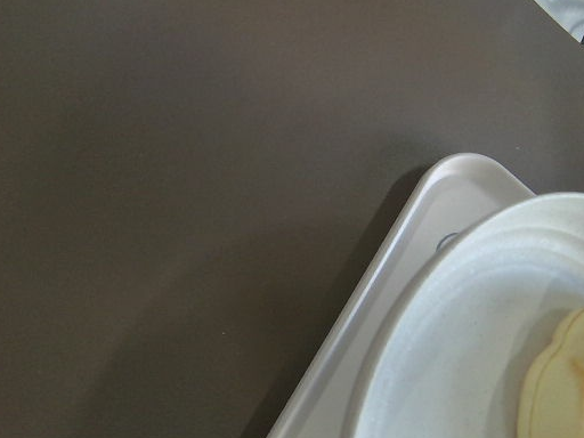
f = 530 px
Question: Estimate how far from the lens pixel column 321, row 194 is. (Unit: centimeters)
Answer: roughly 26.5 cm

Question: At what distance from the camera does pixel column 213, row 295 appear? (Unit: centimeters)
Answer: roughly 24.0 cm

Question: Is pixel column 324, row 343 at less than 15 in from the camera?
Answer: yes

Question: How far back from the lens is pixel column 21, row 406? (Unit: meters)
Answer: roughly 0.208 m

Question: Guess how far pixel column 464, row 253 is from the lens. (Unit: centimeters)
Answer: roughly 19.1 cm

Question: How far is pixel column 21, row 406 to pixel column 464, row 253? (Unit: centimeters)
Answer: roughly 18.1 cm

